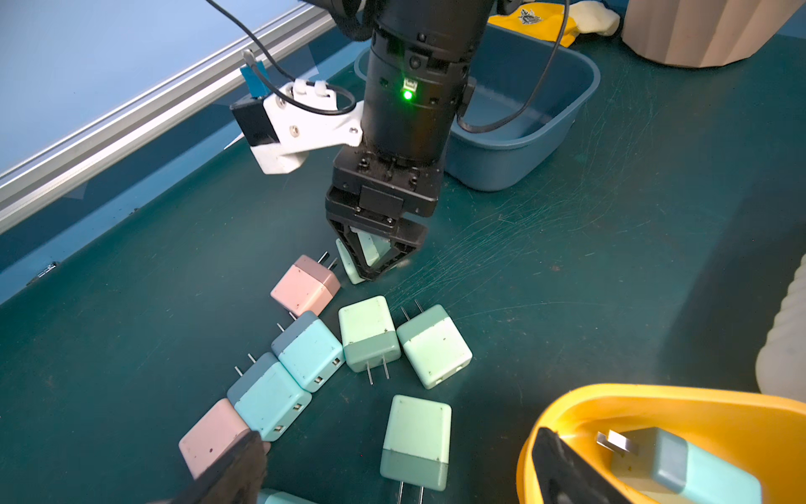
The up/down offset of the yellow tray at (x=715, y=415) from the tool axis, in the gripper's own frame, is 36 mm down.
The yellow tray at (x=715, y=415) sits 165 mm from the gripper's fingertips.
